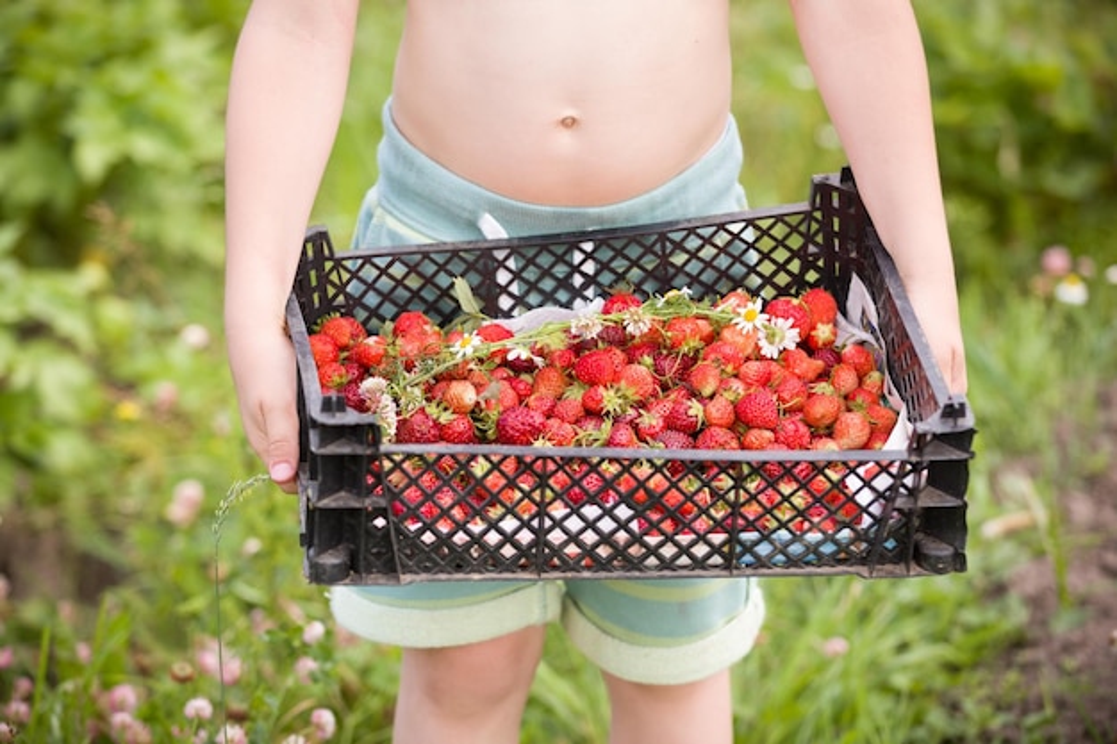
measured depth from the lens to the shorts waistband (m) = 1.42
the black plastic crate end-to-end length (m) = 0.37
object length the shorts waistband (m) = 0.24
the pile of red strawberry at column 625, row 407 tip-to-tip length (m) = 0.34
